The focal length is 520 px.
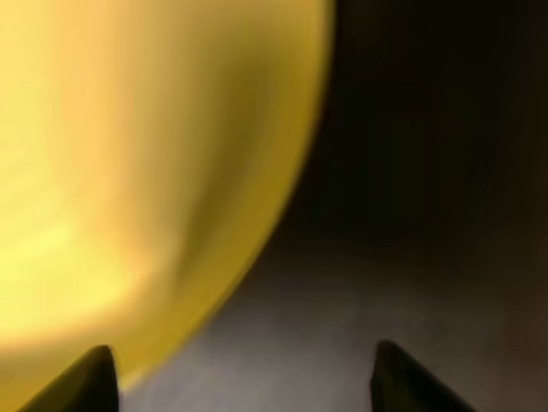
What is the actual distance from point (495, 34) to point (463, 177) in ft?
0.107

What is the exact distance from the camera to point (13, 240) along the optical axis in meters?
0.125

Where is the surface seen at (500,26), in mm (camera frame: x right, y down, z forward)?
(50, -40, 119)

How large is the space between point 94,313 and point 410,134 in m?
0.087

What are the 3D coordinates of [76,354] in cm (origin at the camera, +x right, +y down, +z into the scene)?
(-4.8, 3.6, 12.4)

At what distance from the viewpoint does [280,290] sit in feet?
0.418

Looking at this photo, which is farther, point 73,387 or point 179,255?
point 179,255

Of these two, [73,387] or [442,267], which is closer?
[73,387]

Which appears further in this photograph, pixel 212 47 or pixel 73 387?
pixel 212 47

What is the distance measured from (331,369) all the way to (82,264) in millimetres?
66

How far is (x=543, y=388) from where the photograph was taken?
0.423 ft

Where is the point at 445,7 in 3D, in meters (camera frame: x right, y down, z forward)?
(0.038, -0.044, 0.119)

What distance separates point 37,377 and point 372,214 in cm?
9.0

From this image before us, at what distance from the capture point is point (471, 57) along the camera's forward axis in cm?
12.0

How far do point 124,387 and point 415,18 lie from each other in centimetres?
11.3

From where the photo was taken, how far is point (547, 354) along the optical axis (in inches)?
5.04

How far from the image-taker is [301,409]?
0.430ft

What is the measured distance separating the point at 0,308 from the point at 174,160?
58 millimetres

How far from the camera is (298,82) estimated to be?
0.121 m

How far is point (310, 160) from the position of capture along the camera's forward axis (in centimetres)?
12.3

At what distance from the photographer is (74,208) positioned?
12.3 centimetres
